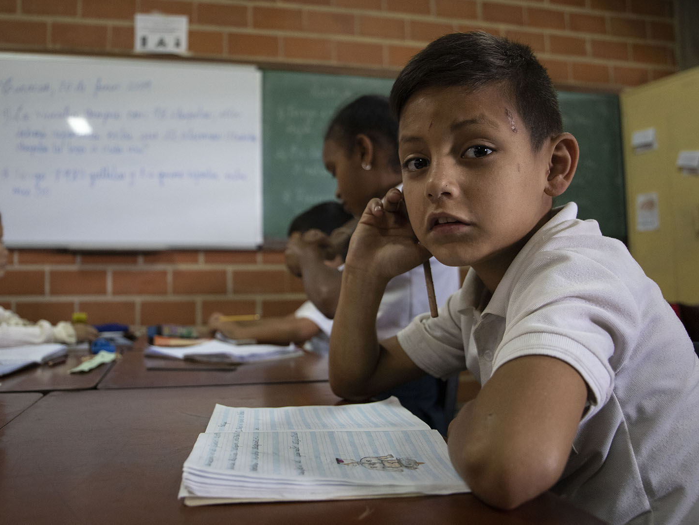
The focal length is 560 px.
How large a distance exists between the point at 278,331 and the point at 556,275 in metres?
1.24

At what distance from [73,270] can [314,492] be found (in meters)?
2.36

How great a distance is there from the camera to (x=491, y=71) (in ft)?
2.38

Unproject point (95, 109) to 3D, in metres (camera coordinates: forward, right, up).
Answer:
(2.53, -1.18, 0.71)

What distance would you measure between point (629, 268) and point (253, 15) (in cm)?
254

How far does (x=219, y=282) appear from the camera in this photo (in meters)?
2.62

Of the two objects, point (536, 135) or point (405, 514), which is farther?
point (536, 135)

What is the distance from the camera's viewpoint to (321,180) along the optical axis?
276cm

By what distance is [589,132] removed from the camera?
3164 mm

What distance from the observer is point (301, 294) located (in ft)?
8.93

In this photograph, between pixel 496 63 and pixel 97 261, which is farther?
pixel 97 261

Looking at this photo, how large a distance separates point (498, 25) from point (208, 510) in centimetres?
315

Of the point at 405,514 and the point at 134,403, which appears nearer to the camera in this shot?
the point at 405,514

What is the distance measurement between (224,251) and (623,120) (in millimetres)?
2313

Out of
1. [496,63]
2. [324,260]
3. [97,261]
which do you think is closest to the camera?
[496,63]

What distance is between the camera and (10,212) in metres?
2.41

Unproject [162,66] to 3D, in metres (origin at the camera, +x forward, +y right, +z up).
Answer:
(2.60, -0.89, 0.92)

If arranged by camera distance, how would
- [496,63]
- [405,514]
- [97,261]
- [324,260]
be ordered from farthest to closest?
[97,261], [324,260], [496,63], [405,514]

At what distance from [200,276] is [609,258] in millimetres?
2216

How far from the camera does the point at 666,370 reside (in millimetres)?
622

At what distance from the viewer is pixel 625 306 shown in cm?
56

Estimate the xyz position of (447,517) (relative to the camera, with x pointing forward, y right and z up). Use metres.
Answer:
(0.43, 0.07, -0.19)

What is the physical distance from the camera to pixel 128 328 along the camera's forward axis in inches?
86.7
